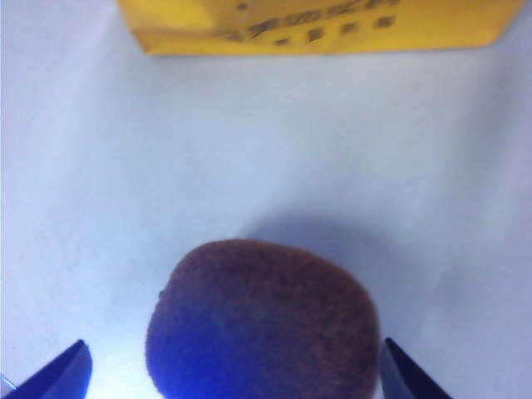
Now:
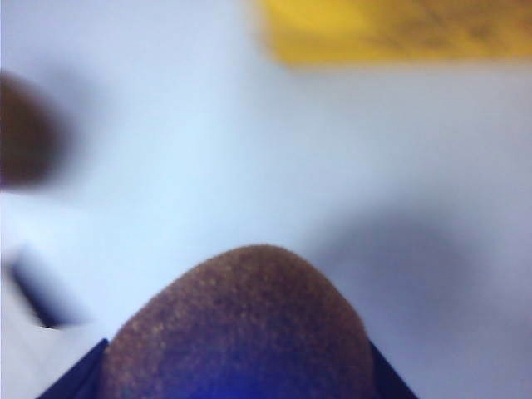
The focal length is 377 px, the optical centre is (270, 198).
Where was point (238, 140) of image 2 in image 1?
[90, 118]
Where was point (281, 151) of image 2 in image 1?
[135, 126]
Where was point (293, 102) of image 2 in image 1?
[144, 78]
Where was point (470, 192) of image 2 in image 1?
[302, 154]
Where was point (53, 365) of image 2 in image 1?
out of view
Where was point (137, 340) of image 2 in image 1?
on the gripper
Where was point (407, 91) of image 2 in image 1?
[247, 66]
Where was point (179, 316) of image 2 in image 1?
moved
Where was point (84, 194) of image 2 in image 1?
out of view
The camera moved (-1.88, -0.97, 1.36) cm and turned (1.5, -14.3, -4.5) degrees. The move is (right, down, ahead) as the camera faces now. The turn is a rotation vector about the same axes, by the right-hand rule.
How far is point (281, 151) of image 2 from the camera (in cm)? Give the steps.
In image 1: (135, 126)
Lens distortion: small
Corrected for the turn = (135, 126) rotated by (-1.5, 14.3, 4.5) degrees = (240, 134)
Disparity in x = 240 - 281 = -41 px
Pixels from centre = 240 - 270 = -30 px
Depth = (focal length × move right - pixels from centre × move ahead) / disparity = (377 × (-1.88) - (-30) × 1.36) / (-41) = (-708.76 - (-40.8)) / (-41) = -667.96 / (-41) = 16.3 cm
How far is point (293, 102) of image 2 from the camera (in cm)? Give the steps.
In image 1: (144, 78)
Lens distortion: small
Corrected for the turn = (144, 78) rotated by (-1.5, 14.3, 4.5) degrees = (252, 89)
Disparity in x = 252 - 293 = -41 px
Pixels from centre = 252 - 270 = -18 px
Depth = (focal length × move right - pixels from centre × move ahead) / disparity = (377 × (-1.88) - (-18) × 1.36) / (-41) = (-708.76 - (-24.48)) / (-41) = -684.28 / (-41) = 16.7 cm
